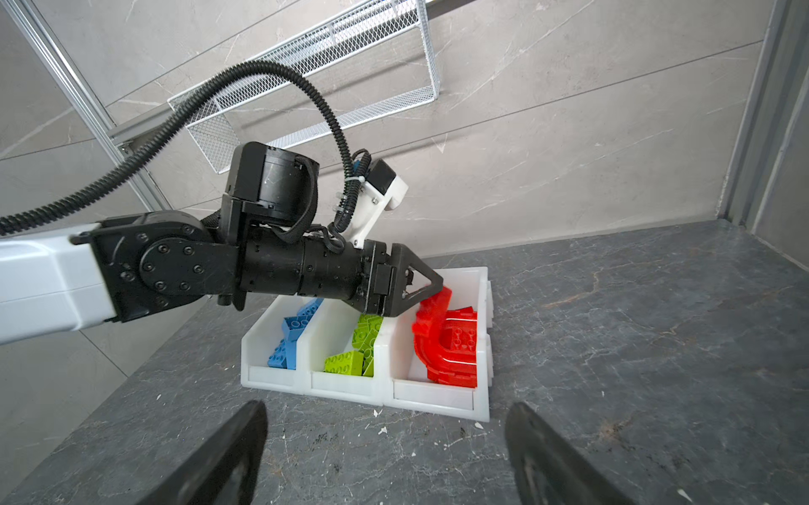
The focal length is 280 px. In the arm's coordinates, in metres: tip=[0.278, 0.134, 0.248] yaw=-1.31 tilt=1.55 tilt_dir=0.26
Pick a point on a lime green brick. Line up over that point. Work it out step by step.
Lime green brick: at (344, 363)
Spot straight below the gripper: below the image
Error right in the image ≈ -0.114 m
Error up in the image ≈ 0.217 m
Image right, in the arm's axes = (cos(yaw), sin(yaw)) = (cos(-1.31), sin(-1.31)) = (0.258, -0.966)
Image up, in the arm's axes = (-sin(yaw), cos(yaw)) = (0.966, 0.258)
Move = error right × image right + error up × image up = -0.114 × (0.258, -0.966) + 0.217 × (0.966, 0.258) = (0.180, 0.166) m
New position = tip + move = (0.278, 0.134) + (0.180, 0.166) = (0.458, 0.300) m
Distance to move = √(0.180² + 0.166²) = 0.245 m
Lined up to begin with (within 0.02 m)? 0.245 ≥ 0.02, so no
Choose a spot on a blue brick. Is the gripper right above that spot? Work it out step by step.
Blue brick: at (279, 358)
Spot straight below the gripper: below the image
Error right in the image ≈ -0.240 m
Error up in the image ≈ 0.276 m
Image right, in the arm's axes = (cos(yaw), sin(yaw)) = (cos(-1.31), sin(-1.31)) = (0.258, -0.966)
Image up, in the arm's axes = (-sin(yaw), cos(yaw)) = (0.966, 0.258)
Move = error right × image right + error up × image up = -0.240 × (0.258, -0.966) + 0.276 × (0.966, 0.258) = (0.205, 0.303) m
New position = tip + move = (0.278, 0.134) + (0.205, 0.303) = (0.483, 0.437) m
Distance to move = √(0.205² + 0.303²) = 0.366 m
Lined up (within 0.02 m)? 0.366 ≥ 0.02, so no
